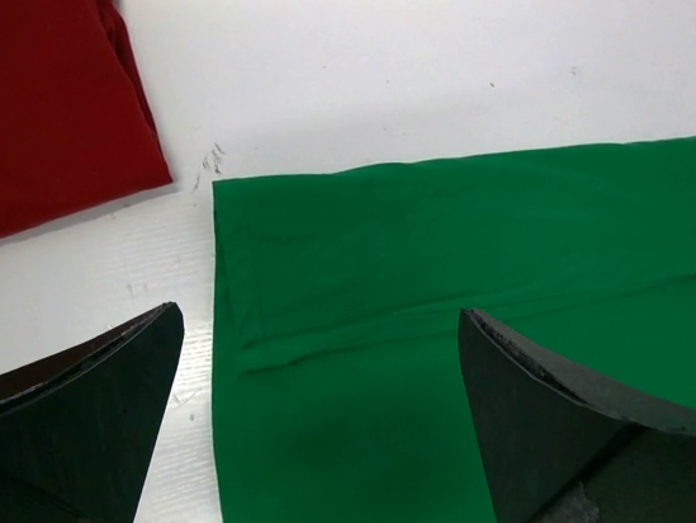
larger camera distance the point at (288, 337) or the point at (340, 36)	point at (340, 36)
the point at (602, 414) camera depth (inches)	3
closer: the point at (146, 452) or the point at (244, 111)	point at (146, 452)
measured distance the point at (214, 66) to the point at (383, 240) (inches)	8
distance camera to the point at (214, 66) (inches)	15
